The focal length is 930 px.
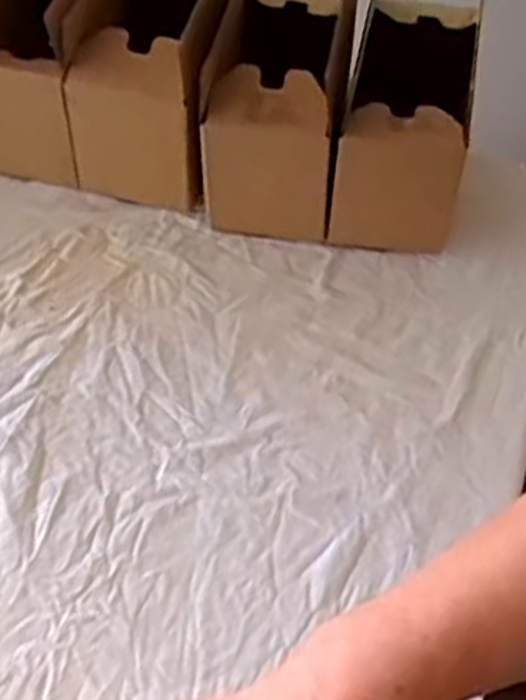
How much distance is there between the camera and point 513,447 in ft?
2.419

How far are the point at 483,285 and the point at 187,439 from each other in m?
0.305

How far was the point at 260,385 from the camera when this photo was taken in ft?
2.539

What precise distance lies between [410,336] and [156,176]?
273 mm

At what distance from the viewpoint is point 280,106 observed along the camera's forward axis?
0.749 m

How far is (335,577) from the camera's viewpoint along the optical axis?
67.2 centimetres

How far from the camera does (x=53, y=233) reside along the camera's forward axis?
34.41 inches

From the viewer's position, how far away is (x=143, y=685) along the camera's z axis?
628mm

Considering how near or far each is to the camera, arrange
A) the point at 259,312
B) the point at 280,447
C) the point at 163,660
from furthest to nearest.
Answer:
the point at 259,312 > the point at 280,447 > the point at 163,660

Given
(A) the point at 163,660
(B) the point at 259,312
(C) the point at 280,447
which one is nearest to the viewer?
(A) the point at 163,660

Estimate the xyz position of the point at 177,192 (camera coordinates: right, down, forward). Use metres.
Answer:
(-0.078, -0.145, 0.857)

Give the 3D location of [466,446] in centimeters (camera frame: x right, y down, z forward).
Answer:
(16.4, 7.8, 74.4)

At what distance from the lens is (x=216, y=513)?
2.304 feet

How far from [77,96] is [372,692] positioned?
0.608 m

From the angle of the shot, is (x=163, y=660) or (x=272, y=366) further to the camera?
(x=272, y=366)

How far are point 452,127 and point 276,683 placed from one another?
53.7 centimetres

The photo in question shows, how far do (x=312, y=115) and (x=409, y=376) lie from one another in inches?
9.09

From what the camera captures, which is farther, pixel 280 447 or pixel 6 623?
pixel 280 447

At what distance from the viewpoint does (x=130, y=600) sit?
2.176 feet

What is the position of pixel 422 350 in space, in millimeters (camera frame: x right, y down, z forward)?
(137, 1, 793)

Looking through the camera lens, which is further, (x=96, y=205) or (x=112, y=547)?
(x=96, y=205)

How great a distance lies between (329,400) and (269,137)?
0.223 m

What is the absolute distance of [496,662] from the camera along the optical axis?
33.8cm
